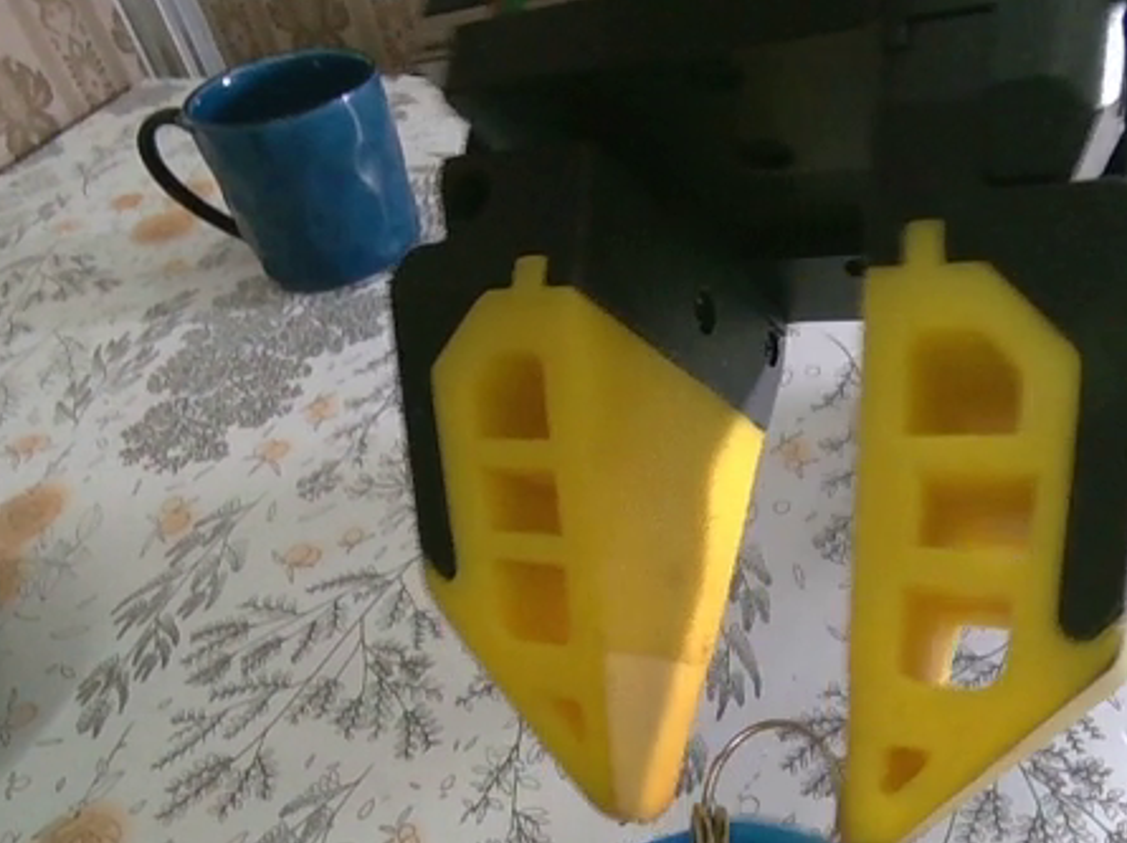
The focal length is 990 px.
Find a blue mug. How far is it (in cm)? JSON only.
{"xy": [292, 130], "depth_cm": 42.0}
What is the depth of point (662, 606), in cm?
12.6
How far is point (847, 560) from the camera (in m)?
0.33
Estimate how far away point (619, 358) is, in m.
0.11
